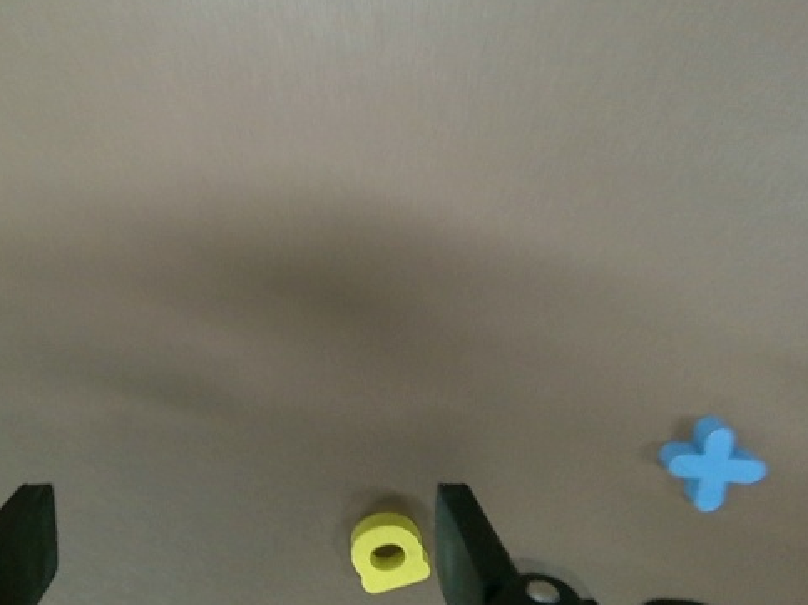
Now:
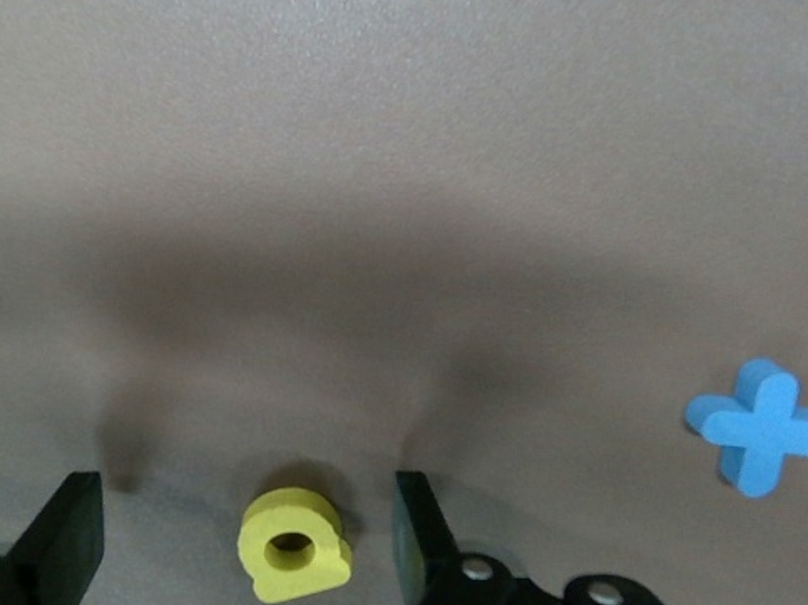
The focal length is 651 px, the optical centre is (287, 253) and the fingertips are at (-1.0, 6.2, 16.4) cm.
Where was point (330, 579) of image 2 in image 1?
[415, 575]
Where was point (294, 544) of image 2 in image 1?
[390, 552]
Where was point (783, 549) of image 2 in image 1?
[730, 546]
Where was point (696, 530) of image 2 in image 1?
[669, 535]
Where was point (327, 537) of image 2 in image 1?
[413, 546]
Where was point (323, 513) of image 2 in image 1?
[410, 530]
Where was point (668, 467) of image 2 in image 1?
[648, 491]
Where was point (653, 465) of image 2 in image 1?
[637, 490]
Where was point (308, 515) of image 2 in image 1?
[401, 532]
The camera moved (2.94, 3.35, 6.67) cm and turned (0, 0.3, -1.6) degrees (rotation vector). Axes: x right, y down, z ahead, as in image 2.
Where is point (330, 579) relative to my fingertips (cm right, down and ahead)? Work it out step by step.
Match in image 1: (415, 575)
Lens distortion: small
Corrected for the turn = (415, 575) rotated by (0, -0.3, 1.6) degrees = (402, 578)
Disparity in x = 402 - 330 = 72 px
Pixels from centre = 402 - 287 = 115 px
Depth = (focal length × move right - pixels from centre × move ahead) / disparity = (651 × 2.94 - 115 × 6.67) / 72 = (1913.94 - 767.05) / 72 = 1146.89 / 72 = 15.9 cm
Right of the camera = (x - centre x) × depth / focal length = (330 - 287) × 15.9 / 651 = 1.1 cm
Down from the camera = (y - centre y) × depth / focal length = (579 - 253) × 15.9 / 651 = 8.0 cm
Offset = (right, down, depth) - fingertips = (1.1, 8.0, 15.9) - (-1.0, 6.2, 16.4) = (2.1, 1.8, -0.5) cm
If I closed now, would that point be between the fingertips? maybe
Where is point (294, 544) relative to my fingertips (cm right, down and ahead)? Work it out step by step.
Match in image 1: (390, 552)
Lens distortion: small
Corrected for the turn = (390, 552) rotated by (0, -0.3, 1.6) degrees = (378, 554)
Disparity in x = 378 - 294 = 84 px
Pixels from centre = 378 - 287 = 91 px
Depth = (focal length × move right - pixels from centre × move ahead) / disparity = (651 × 2.94 - 91 × 6.67) / 84 = (1913.94 - 606.97) / 84 = 1306.97 / 84 = 15.6 cm
Right of the camera = (x - centre x) × depth / focal length = (294 - 287) × 15.6 / 651 = 0.2 cm
Down from the camera = (y - centre y) × depth / focal length = (544 - 253) × 15.6 / 651 = 7.0 cm
Offset = (right, down, depth) - fingertips = (0.2, 7.0, 15.6) - (-1.0, 6.2, 16.4) = (1.2, 0.8, -0.8) cm
If I closed now, would that point be between the fingertips? yes
